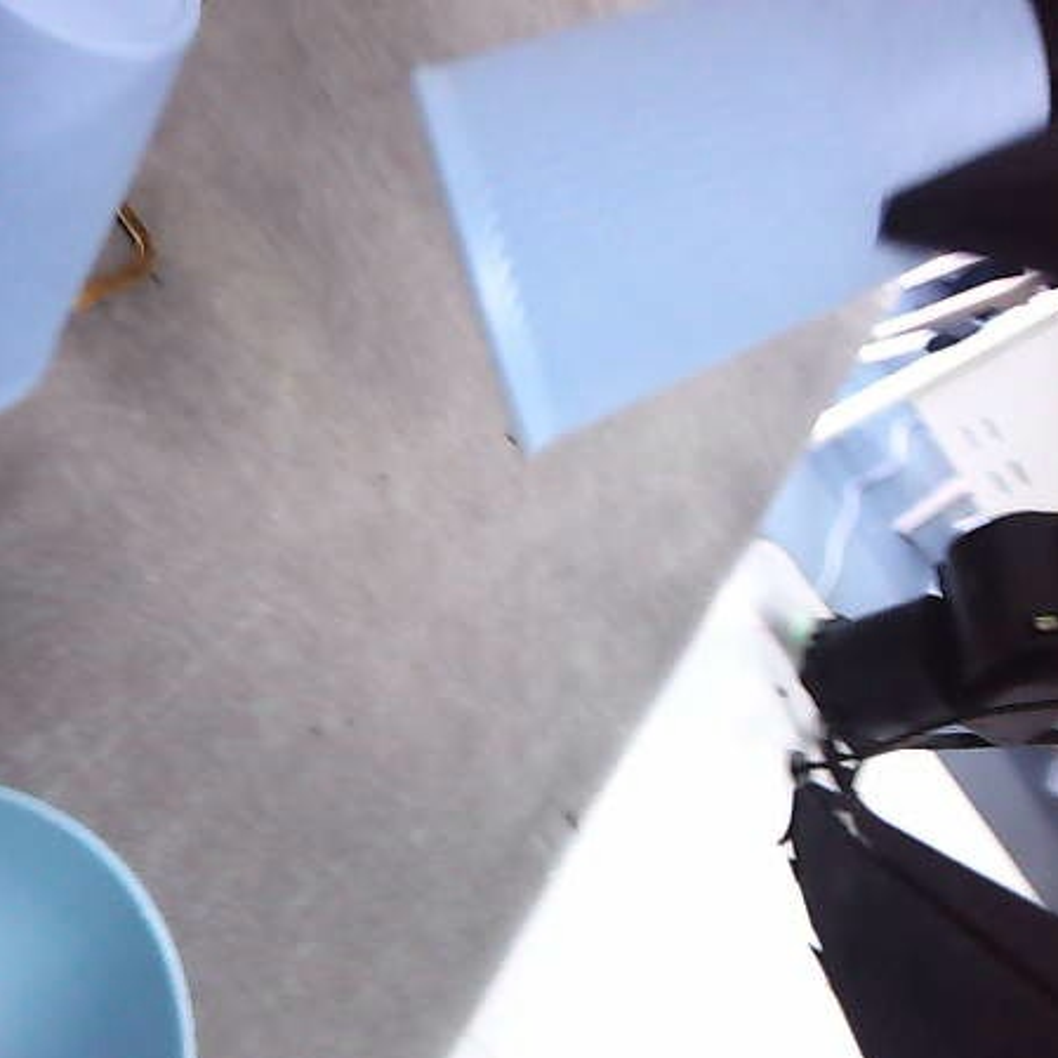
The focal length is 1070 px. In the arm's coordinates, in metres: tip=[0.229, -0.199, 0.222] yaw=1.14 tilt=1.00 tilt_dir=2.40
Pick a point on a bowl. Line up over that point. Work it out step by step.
Bowl: pixel (64, 990)
Going straight down, the gripper lands at: (90, 1055)
Offset right in the image ~ -0.008 m
Offset up in the image ~ 0.014 m
Image right, in the arm's axes = (cos(yaw), sin(yaw)) = (cos(1.14), sin(1.14)) = (0.418, 0.909)
Image up, in the arm's axes = (-sin(yaw), cos(yaw)) = (-0.909, 0.418)
Move = offset right * image right + offset up * image up = -0.008 * (0.418, 0.909) + 0.014 * (-0.909, 0.418) = (-0.016, -0.001) m
New position = tip + move = (0.229, -0.199) + (-0.016, -0.001) = (0.213, -0.200) m
Distance to move = sqrt((-0.016)**2 + (-0.001)**2) = 0.016 m
Lined up before moving (within 0.02 m)? 0.016 < 0.02, so yes
